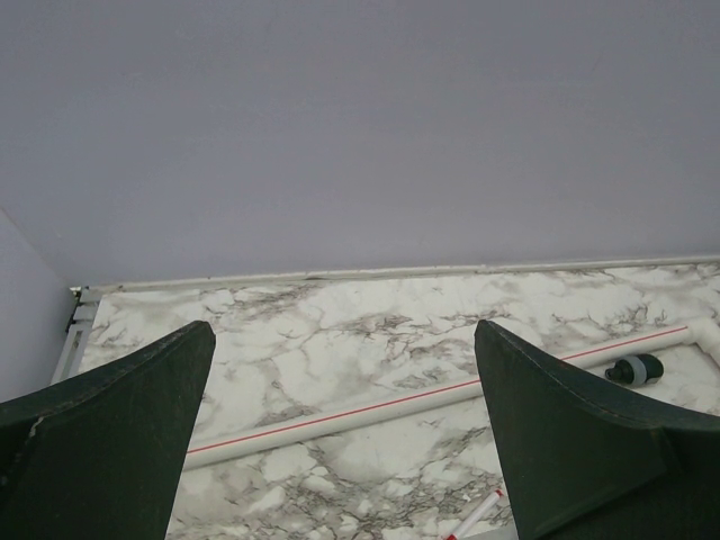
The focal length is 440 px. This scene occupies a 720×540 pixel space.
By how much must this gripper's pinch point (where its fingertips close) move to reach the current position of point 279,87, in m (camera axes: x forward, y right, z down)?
(0.284, -0.076, -0.205)

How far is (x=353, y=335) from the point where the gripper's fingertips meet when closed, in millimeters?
454

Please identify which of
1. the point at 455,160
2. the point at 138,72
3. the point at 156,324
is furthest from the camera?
the point at 156,324

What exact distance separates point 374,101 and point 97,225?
38.3 centimetres

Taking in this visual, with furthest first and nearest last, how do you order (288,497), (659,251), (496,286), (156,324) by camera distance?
(659,251) → (496,286) → (156,324) → (288,497)

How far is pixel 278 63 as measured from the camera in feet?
1.359

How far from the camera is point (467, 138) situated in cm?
50.0

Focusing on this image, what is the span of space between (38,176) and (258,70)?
0.944 feet

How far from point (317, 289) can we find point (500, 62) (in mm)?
373

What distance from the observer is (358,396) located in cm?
54.6

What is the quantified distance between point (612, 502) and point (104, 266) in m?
0.681

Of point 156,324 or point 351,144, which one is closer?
point 351,144

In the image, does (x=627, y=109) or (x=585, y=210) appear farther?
(x=585, y=210)

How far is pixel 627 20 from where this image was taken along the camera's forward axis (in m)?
0.407

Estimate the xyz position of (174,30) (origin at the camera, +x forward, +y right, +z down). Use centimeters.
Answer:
(38.3, -16.6, -21.5)

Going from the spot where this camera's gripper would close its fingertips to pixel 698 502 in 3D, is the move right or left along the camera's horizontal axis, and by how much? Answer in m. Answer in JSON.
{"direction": "right", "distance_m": 0.048}

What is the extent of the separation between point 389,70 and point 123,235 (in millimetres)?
400

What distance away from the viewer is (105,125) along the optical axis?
1.480ft

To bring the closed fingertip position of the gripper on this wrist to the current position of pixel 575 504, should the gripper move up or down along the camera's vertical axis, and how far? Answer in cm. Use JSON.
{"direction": "down", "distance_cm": 2.2}

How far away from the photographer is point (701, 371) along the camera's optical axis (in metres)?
0.584

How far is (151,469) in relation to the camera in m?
0.107

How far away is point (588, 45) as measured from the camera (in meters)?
0.423

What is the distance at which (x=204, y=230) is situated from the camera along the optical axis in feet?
1.904

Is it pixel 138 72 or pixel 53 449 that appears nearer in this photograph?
pixel 53 449

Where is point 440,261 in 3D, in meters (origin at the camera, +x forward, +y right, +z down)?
(0.674, 0.117, -0.022)

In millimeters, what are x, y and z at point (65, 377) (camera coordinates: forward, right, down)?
(562, -384, 131)

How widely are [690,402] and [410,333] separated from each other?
367 millimetres
